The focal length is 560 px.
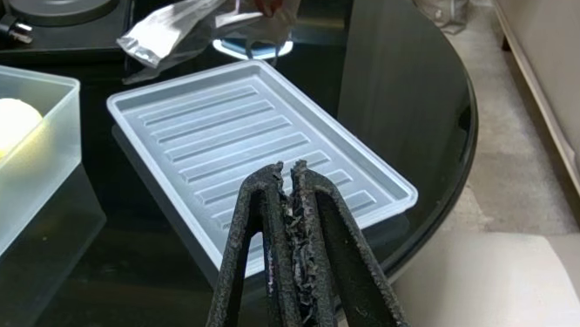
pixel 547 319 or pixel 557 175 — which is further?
pixel 557 175

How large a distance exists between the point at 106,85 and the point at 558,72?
2.781 feet

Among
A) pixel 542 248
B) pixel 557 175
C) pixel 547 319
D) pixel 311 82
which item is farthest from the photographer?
pixel 557 175

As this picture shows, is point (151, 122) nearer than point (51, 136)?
No

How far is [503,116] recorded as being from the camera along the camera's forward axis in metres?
1.405

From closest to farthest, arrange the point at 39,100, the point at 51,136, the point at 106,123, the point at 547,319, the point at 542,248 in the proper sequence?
1. the point at 51,136
2. the point at 39,100
3. the point at 106,123
4. the point at 547,319
5. the point at 542,248

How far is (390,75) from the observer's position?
662mm

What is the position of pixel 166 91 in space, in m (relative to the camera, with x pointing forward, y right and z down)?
(0.586, -0.128, -0.074)

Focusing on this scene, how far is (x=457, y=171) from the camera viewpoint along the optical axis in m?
0.532

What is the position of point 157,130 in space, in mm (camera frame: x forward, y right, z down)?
(546, -129, -33)

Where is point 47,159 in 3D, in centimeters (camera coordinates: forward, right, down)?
(44.4, -19.5, -0.4)

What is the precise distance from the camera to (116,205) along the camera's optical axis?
0.465 m

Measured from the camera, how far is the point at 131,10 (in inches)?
29.75

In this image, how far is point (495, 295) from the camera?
804 millimetres

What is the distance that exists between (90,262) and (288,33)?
0.417 meters

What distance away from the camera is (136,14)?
754 millimetres

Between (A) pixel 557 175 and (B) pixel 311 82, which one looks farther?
(A) pixel 557 175

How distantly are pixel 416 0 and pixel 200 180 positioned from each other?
1.393 metres

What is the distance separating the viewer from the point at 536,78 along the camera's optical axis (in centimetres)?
121.0

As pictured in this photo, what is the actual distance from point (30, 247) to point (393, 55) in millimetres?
465

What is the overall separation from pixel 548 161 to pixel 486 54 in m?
0.443

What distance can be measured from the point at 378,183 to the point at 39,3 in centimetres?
50.3

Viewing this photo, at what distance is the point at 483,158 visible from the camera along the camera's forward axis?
1.287 meters
